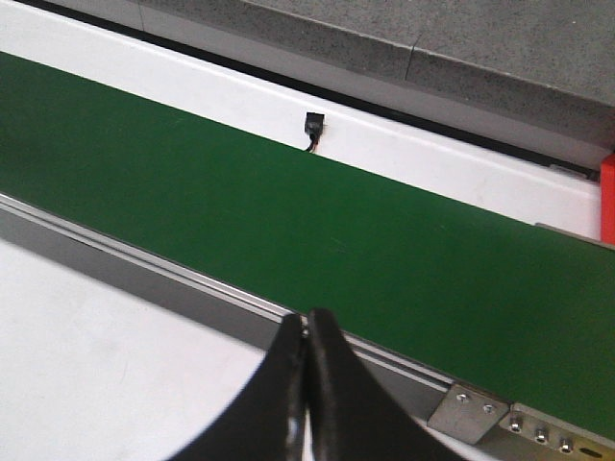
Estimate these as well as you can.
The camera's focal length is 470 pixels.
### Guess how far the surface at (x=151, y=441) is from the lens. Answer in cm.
That's 31.0 cm.

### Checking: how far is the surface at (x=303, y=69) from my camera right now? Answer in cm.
That's 56.9 cm.

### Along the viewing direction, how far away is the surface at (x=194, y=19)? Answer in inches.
The camera is 22.6 in from the surface at (x=194, y=19).

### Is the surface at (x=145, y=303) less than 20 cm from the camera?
No

